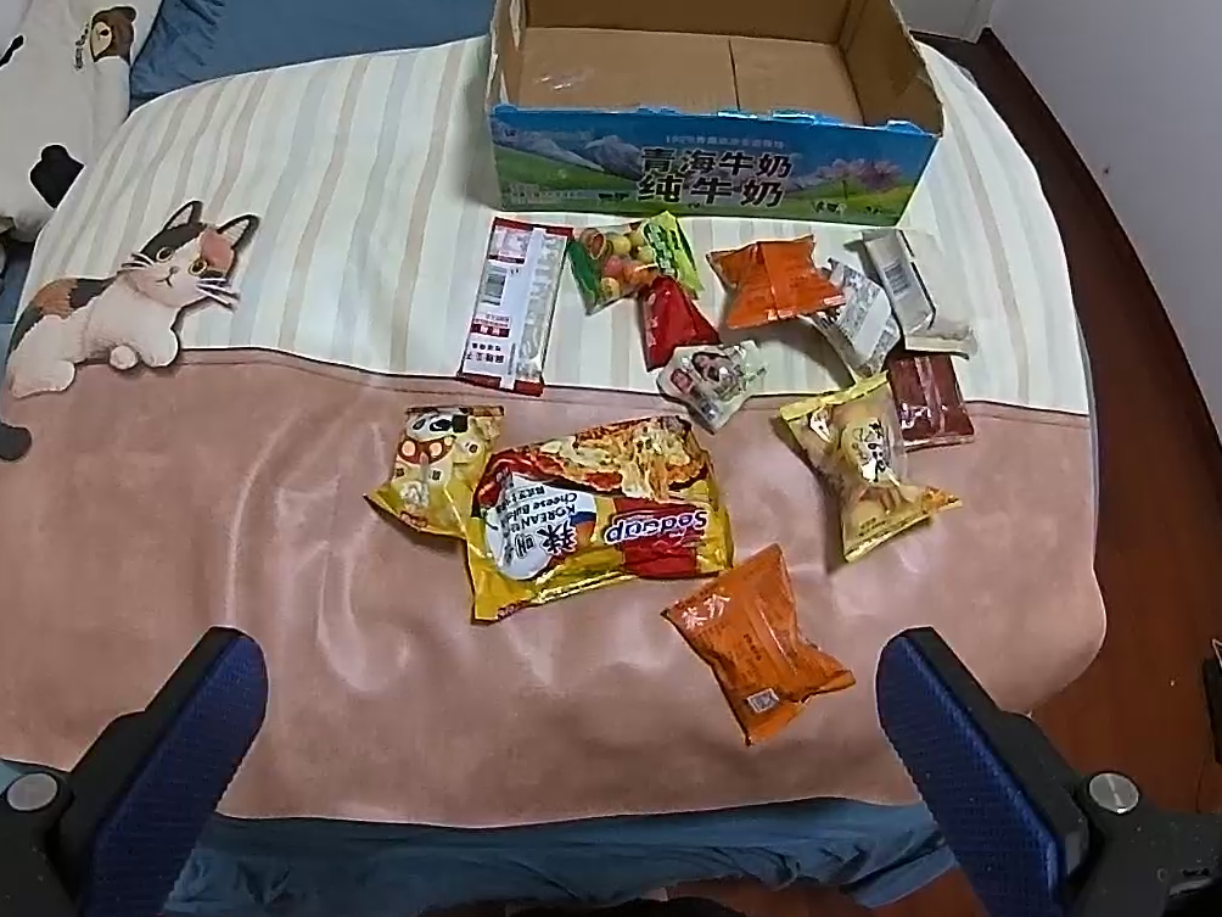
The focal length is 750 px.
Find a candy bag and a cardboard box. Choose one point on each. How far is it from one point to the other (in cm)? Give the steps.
Candy bag: pixel (444, 441), depth ≈ 61.5 cm
Cardboard box: pixel (668, 73), depth ≈ 76.5 cm
Offset across the image ≈ 44.8 cm
Depth offset = 76.5 - 61.5 = 15.0 cm
Total distance = √(offset across the image² + depth offset²) = √(44.8² + 15.0²) = 47.2 cm
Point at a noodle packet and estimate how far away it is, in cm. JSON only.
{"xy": [844, 430], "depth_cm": 58.2}
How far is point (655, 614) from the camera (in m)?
0.556
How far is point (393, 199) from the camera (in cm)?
70.9
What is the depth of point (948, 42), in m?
2.301
